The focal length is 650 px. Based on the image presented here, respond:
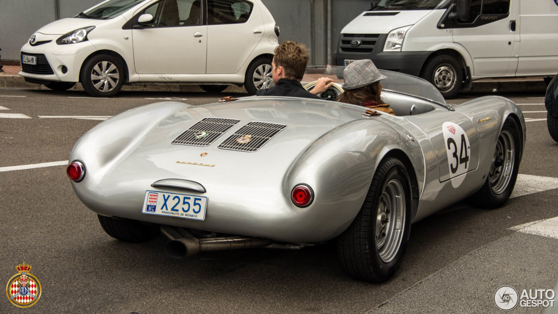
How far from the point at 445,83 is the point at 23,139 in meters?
7.57

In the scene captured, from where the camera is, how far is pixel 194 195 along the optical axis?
10.00ft

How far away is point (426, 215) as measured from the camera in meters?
3.89

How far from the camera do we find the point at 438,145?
3852 millimetres

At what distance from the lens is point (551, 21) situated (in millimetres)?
11977

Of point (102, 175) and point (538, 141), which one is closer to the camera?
point (102, 175)

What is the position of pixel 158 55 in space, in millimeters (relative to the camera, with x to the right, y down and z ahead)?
(-1928, -1628, 10367)

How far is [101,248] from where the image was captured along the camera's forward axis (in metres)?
3.78

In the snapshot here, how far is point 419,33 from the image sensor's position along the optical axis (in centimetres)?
1116

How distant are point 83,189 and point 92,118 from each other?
4.97 metres

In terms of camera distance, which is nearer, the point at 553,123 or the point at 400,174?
the point at 400,174

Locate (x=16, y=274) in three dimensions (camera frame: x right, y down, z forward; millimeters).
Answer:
(-1341, 598, 3314)

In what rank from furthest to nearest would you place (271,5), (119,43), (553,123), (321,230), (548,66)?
(271,5) → (548,66) → (119,43) → (553,123) → (321,230)

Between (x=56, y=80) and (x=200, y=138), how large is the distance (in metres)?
7.11

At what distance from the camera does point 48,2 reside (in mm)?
14047

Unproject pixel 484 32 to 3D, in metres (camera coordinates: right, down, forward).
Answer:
(3.70, -2.23, 11.64)

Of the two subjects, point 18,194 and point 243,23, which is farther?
point 243,23

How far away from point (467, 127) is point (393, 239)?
45.8 inches

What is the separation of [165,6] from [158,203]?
25.9 ft

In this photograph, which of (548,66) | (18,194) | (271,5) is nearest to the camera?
(18,194)

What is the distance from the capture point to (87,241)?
3879 mm

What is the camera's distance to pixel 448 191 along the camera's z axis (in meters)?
4.02

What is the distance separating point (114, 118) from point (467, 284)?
7.15 feet
